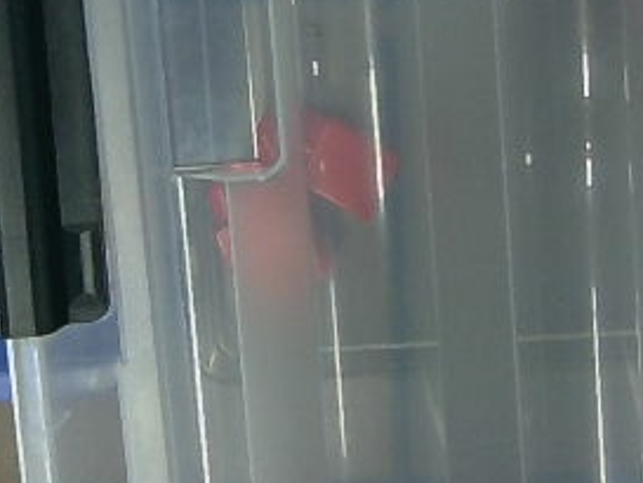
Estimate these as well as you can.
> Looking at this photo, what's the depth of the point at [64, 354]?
It's about 0.340 m away.
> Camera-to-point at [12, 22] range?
About 0.314 m.
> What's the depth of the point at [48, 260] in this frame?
Approximately 0.329 m.
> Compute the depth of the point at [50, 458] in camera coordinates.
It's 0.341 m away.
